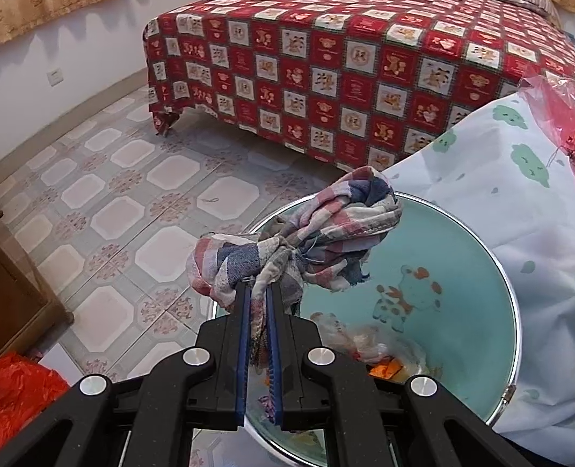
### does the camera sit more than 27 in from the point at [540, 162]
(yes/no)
no

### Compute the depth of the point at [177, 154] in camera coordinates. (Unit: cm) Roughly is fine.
Depth: 134 cm.

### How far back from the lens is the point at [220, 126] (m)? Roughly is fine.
1.46 m.

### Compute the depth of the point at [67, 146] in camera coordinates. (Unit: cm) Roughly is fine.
Looks like 148 cm.

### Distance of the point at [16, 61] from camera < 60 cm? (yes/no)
no

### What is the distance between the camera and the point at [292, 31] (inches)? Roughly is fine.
Depth: 30 in.

